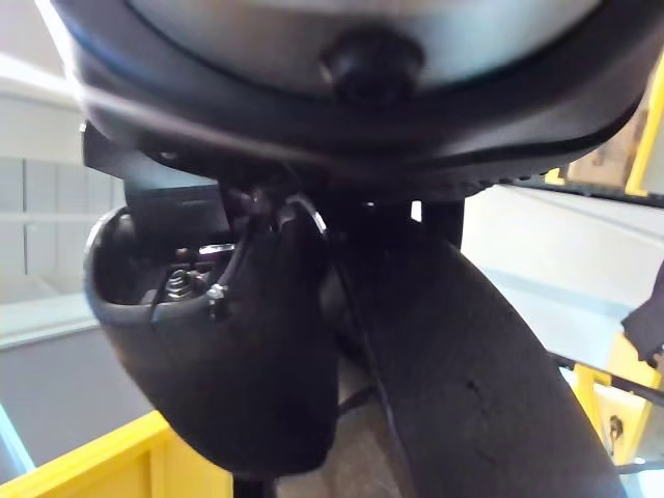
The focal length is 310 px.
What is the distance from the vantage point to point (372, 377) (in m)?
0.07

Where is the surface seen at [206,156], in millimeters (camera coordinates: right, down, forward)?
(-25, -18, 58)

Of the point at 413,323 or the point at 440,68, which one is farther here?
the point at 413,323

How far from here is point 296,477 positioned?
0.246ft

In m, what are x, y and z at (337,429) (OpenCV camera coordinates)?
(0.000, 0.040, 0.072)

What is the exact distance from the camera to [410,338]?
69 millimetres

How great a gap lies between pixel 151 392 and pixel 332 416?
1.51 inches

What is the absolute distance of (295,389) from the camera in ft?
0.23

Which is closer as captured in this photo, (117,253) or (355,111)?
(355,111)

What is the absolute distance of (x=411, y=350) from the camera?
6.8cm

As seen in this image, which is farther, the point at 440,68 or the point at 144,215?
the point at 144,215

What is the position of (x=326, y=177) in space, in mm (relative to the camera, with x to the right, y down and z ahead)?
(-3, -15, 62)

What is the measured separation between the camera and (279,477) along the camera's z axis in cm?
7.5

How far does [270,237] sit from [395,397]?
4.1 centimetres

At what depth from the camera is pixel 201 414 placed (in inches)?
2.54

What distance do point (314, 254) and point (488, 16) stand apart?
2.14 inches

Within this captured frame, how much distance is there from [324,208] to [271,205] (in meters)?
0.02

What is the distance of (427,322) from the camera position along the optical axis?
72 mm

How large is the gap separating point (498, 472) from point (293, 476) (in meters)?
0.05

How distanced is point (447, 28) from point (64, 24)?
5.7cm

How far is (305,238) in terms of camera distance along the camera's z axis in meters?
0.07
